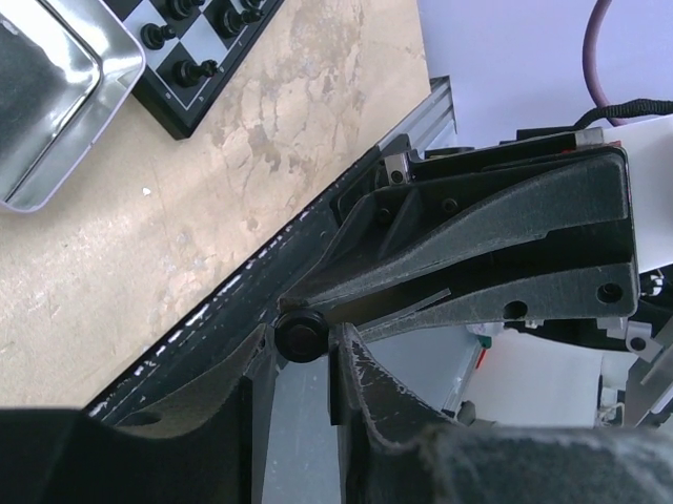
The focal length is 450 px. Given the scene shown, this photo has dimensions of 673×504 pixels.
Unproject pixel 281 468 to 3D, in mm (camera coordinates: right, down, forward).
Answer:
(-55, 216, 446)

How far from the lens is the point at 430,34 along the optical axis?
0.718 meters

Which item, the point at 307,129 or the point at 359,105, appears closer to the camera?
the point at 307,129

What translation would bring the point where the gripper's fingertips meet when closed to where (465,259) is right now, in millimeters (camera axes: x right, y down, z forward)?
(59, -23, 26)

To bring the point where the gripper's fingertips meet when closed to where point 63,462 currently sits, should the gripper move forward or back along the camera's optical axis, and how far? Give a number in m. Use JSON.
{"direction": "back", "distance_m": 0.116}

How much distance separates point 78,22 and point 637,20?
2.133ft

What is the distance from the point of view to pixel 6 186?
23.9 cm

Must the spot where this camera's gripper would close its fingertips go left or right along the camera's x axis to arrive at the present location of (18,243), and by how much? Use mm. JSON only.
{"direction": "left", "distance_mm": 168}

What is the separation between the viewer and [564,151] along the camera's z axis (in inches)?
6.69

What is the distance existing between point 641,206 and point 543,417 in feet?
9.496

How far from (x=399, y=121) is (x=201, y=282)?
1.280ft

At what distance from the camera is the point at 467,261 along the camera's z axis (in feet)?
0.570

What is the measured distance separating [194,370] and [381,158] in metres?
0.348

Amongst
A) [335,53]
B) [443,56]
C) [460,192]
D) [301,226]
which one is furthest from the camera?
[443,56]

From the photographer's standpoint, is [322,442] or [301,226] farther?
[322,442]

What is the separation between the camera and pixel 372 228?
196mm

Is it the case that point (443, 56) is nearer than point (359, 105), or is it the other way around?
point (359, 105)

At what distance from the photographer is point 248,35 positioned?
361 mm

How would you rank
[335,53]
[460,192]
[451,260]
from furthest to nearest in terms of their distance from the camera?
[335,53] → [460,192] → [451,260]

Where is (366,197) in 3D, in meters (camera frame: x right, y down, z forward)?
(0.013, -0.024, 0.202)

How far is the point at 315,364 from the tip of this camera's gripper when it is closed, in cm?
34.7

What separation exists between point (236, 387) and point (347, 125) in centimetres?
46.6

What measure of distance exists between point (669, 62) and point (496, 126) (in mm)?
238

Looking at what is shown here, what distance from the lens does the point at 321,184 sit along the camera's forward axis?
1.587ft

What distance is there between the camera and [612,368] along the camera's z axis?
2.913 metres

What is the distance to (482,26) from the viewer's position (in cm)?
67.7

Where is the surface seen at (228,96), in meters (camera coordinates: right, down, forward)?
(-0.088, -0.128, 0.369)
